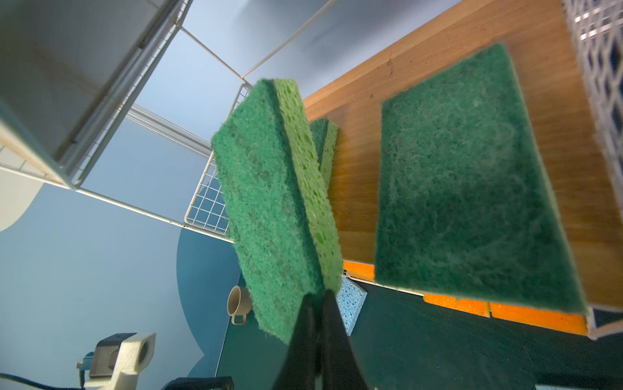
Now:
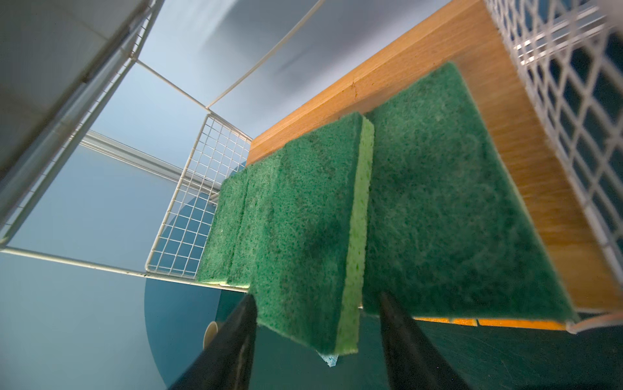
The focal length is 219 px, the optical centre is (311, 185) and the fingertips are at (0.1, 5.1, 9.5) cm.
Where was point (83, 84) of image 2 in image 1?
[139, 50]
